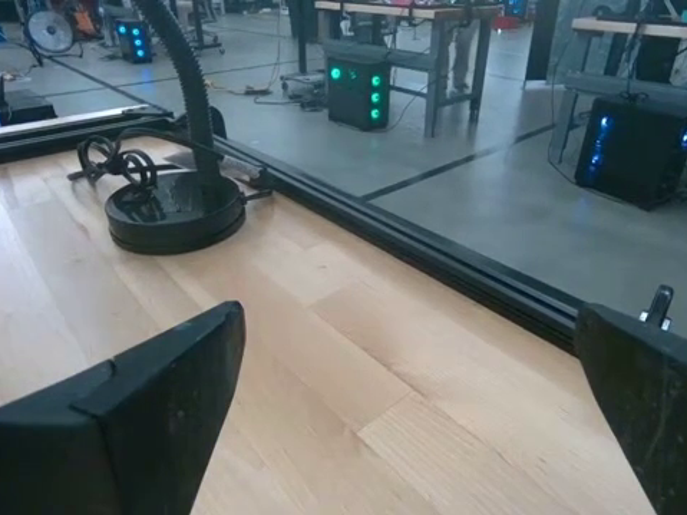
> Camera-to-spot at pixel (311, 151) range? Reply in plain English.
3.04 m, roughly.
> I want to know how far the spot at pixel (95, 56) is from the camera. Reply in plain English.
Close to 5.23 m.
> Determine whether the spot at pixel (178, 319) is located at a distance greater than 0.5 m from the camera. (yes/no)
No.
